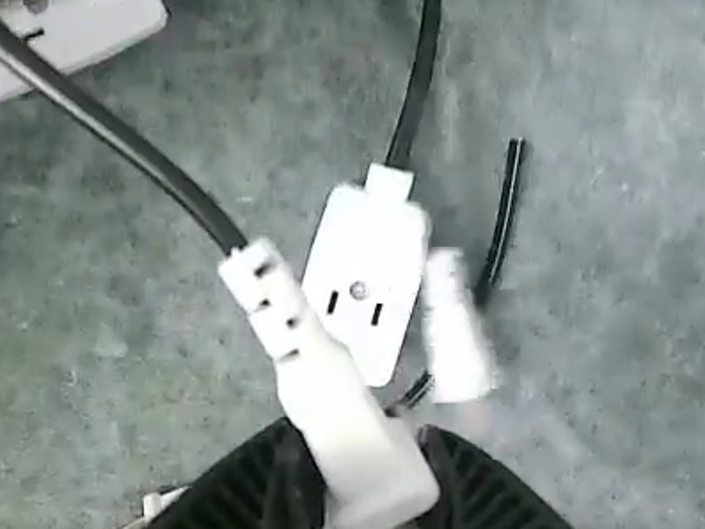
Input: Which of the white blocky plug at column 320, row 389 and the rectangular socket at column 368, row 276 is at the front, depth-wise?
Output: The white blocky plug is closer.
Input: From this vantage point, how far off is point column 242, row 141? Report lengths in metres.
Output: I'd say 0.220 metres.
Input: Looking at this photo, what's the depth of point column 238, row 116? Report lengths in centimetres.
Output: Point column 238, row 116 sits about 21.9 centimetres away.
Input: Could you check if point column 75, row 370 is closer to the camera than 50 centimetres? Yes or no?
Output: Yes
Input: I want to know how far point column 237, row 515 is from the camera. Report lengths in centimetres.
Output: Looks like 10.3 centimetres.
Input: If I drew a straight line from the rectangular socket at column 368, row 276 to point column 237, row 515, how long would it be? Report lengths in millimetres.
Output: About 110 millimetres.
